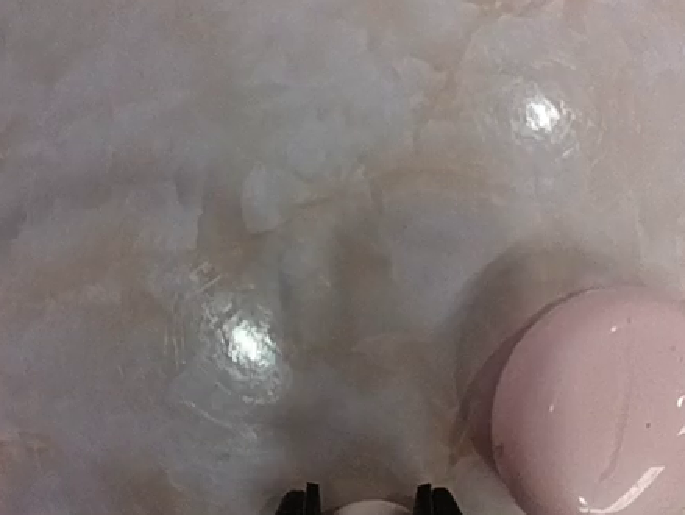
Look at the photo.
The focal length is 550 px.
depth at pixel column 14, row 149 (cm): 11
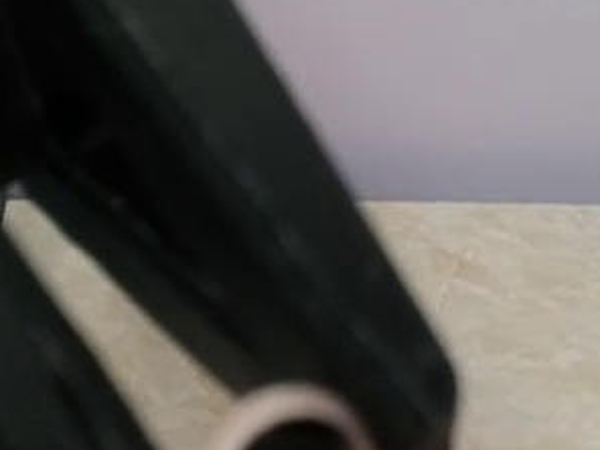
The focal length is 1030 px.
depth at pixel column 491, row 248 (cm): 71
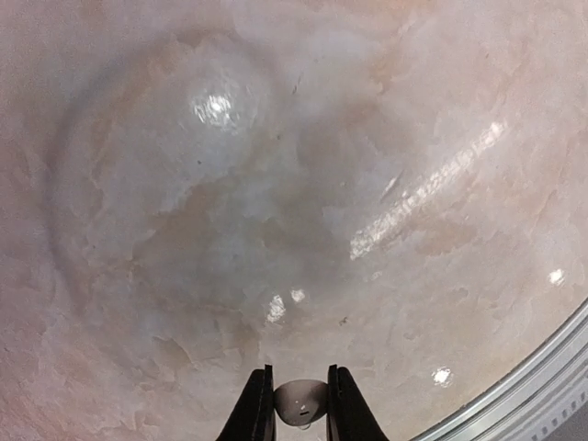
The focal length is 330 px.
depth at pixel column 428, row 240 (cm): 13
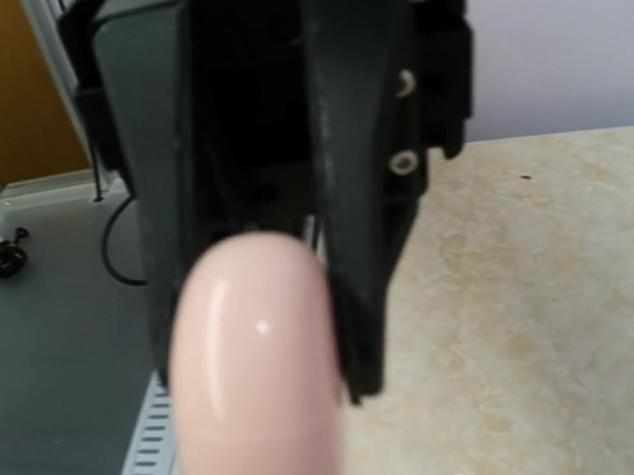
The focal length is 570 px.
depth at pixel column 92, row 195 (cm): 74
